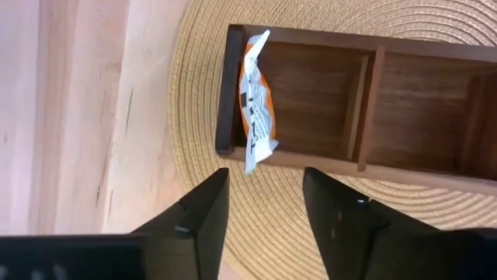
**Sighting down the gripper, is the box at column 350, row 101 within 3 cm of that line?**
No

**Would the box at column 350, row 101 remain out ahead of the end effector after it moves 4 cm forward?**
Yes

